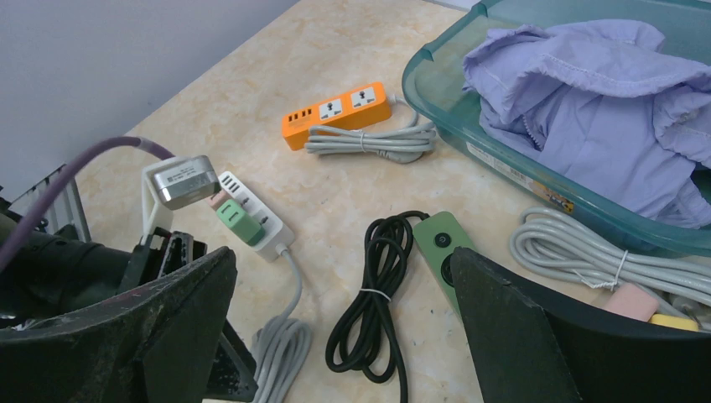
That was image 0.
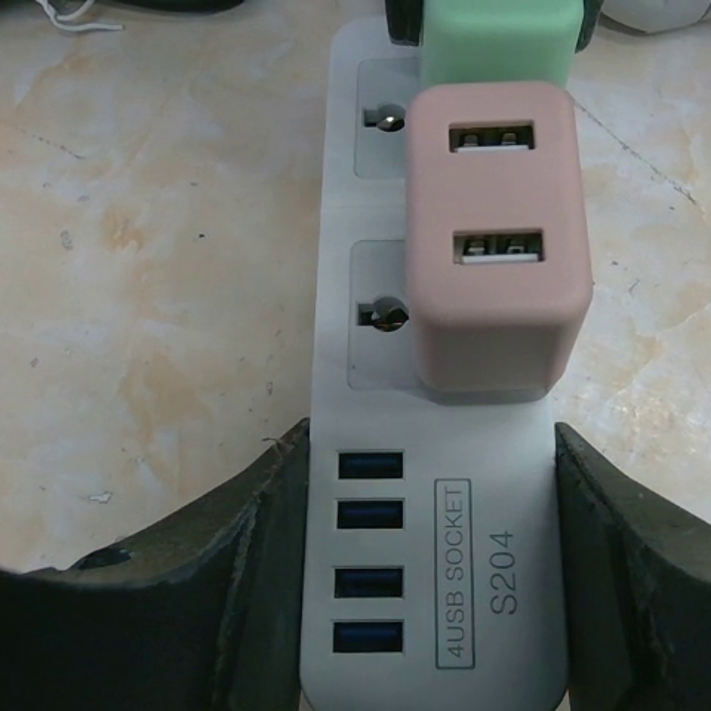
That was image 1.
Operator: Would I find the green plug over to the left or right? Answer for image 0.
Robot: left
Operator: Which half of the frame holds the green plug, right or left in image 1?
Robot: right
